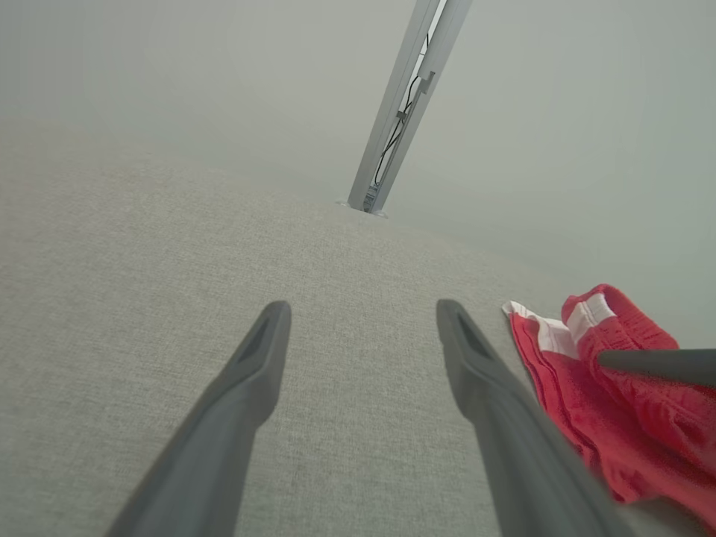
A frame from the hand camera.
Between point (x=705, y=183) and point (x=370, y=382), the one that lies farther from the camera is point (x=705, y=183).
Of point (x=665, y=214) and point (x=98, y=426), the one with the larger depth is point (x=665, y=214).
From point (x=388, y=255) to point (x=233, y=287) it is 0.149m.
The image puts point (x=233, y=287) at a depth of 0.244m.
